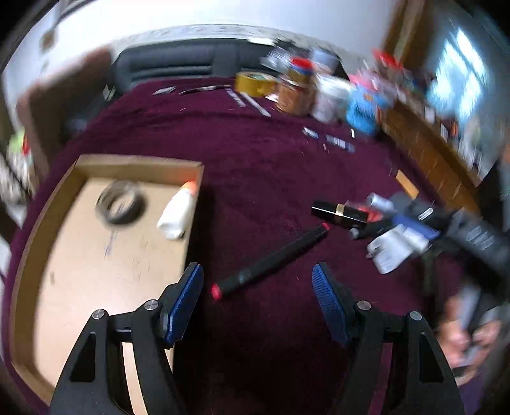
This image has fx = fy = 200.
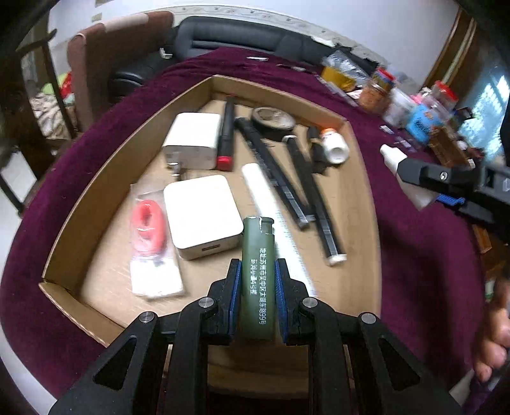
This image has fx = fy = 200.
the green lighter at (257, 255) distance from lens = 11.2 centimetres
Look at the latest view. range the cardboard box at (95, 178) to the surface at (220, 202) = 9.1 centimetres
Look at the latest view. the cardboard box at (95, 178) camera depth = 9.8 centimetres
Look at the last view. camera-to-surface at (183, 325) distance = 6.2 centimetres
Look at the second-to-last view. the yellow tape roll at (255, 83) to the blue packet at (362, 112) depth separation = 6.5 centimetres
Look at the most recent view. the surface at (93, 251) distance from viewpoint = 10.5 centimetres
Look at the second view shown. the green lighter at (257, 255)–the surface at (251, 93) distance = 21.9 centimetres
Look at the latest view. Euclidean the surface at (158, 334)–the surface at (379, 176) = 30.2 centimetres
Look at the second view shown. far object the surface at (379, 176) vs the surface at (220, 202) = the surface at (379, 176)
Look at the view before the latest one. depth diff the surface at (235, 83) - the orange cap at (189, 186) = 27.6 centimetres
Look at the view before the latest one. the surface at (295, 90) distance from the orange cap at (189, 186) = 31.1 centimetres
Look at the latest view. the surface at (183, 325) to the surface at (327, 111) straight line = 27.3 centimetres
